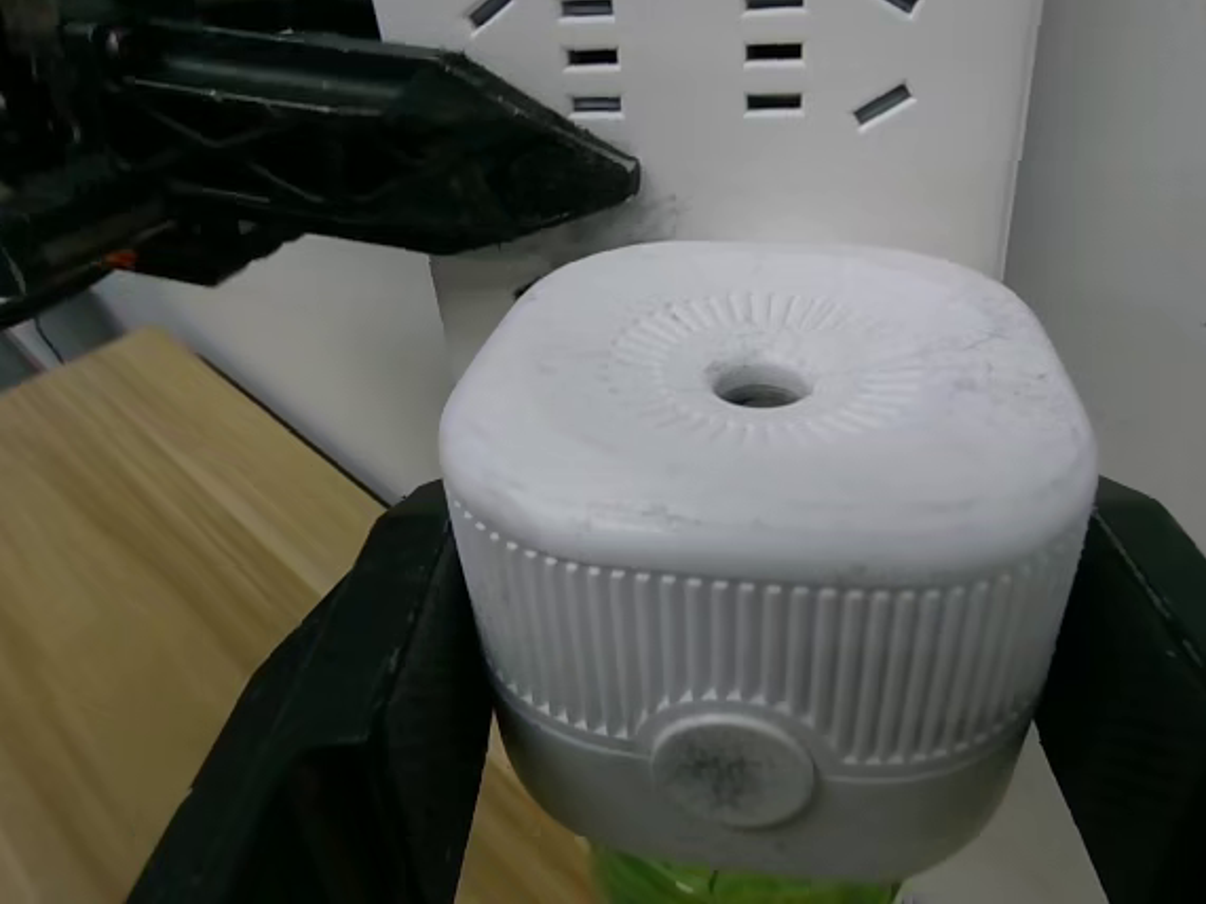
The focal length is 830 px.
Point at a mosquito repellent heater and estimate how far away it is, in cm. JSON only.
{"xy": [765, 524], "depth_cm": 5.9}
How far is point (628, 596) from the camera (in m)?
0.061
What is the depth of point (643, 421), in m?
0.069
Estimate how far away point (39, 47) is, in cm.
10.9
